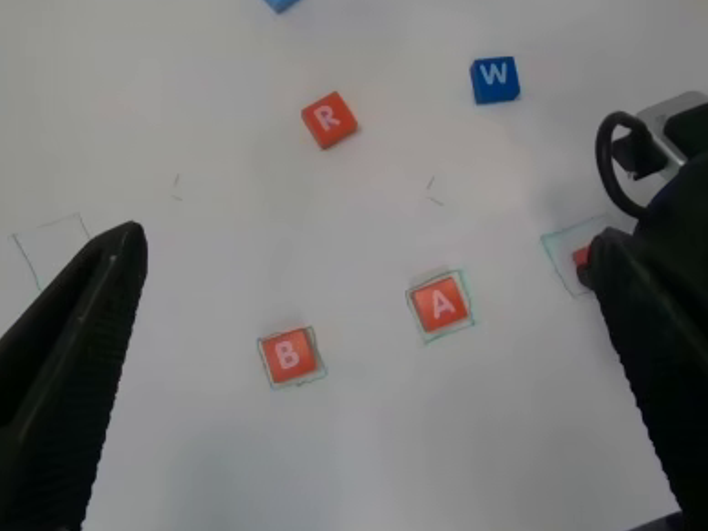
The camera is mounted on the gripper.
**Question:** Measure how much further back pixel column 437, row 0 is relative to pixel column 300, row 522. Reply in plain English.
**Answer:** It's 7 centimetres farther away.

